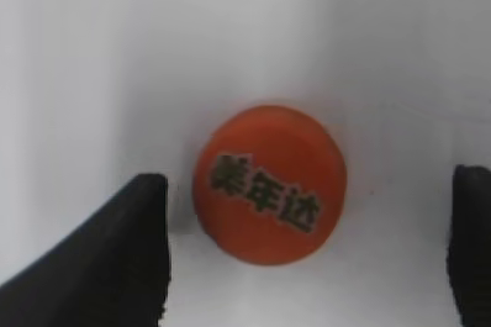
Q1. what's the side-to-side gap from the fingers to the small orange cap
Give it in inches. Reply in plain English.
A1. Laterally, the small orange cap lies away from the gripper tips by 0.3 inches left.

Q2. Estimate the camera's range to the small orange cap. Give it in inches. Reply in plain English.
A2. The distance from the camera to the small orange cap is 3.9 inches.

